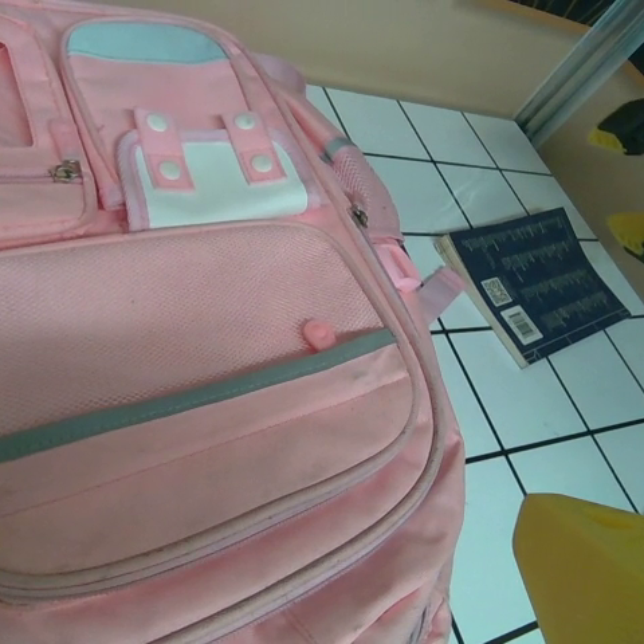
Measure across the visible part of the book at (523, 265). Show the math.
True size: about 12.9 cm
Opposite edges: (496, 222), (572, 343)
Size in pixels = sqrt((572 - 496)^2 + (343 - 222)^2) = 143 px
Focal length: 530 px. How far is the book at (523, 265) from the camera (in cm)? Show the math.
Depth = focal length * true size / size in pixels = 530 * 12.9 / 143 = 47.8 cm
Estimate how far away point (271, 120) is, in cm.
36.4
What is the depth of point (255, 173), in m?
0.324
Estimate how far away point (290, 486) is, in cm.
22.1
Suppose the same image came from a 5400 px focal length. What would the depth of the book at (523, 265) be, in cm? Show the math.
Depth = focal length * true size / size in pixels = 5400 * 12.9 / 143 = 487.1 cm
